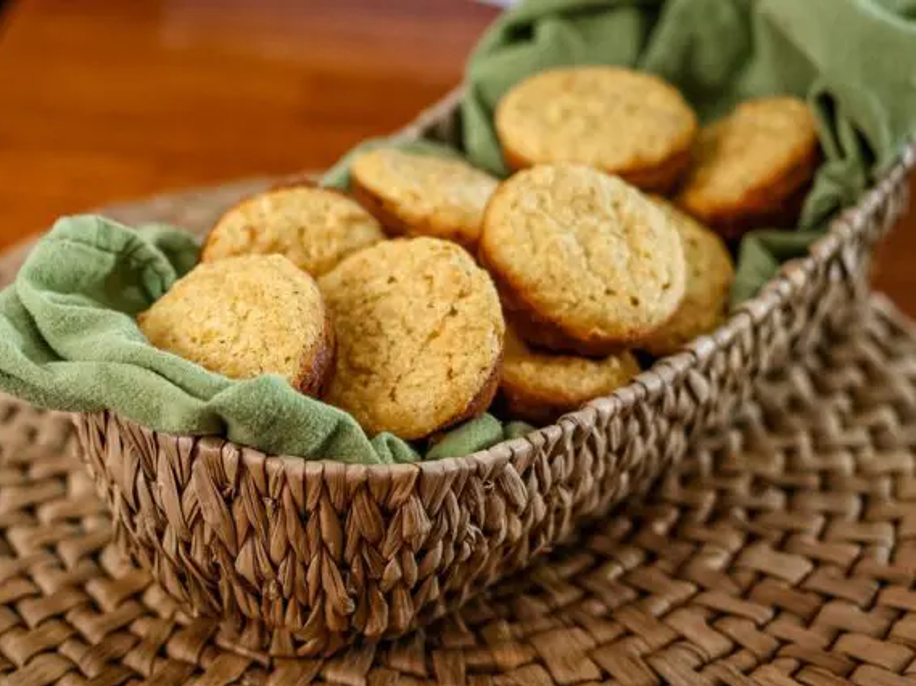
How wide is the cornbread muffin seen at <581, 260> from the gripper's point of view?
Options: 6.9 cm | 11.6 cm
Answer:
6.9 cm
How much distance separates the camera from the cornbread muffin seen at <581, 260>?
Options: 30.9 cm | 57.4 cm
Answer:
57.4 cm
